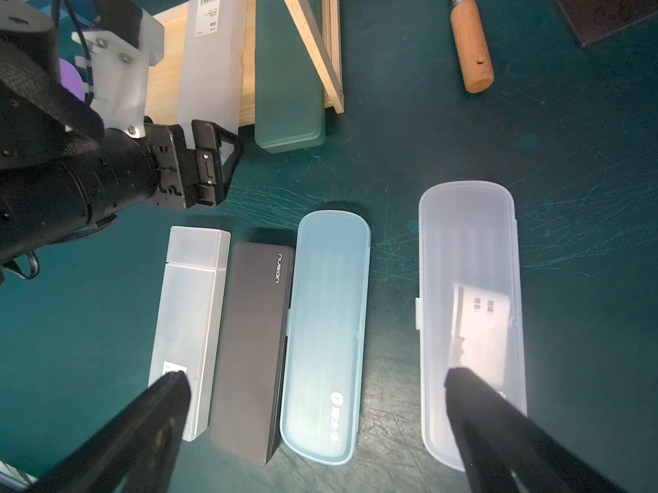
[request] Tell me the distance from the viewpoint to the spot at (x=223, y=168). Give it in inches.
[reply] Somewhere near 9.3 in.
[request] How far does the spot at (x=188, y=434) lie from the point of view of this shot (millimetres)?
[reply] Maybe 294 mm.
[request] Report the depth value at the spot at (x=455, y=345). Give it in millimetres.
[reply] Looks like 243 mm.
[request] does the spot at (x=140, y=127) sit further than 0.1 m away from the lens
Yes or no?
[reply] Yes.
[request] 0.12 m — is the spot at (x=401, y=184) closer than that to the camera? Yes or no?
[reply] No.
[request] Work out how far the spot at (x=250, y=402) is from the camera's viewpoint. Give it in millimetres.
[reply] Around 278 mm.
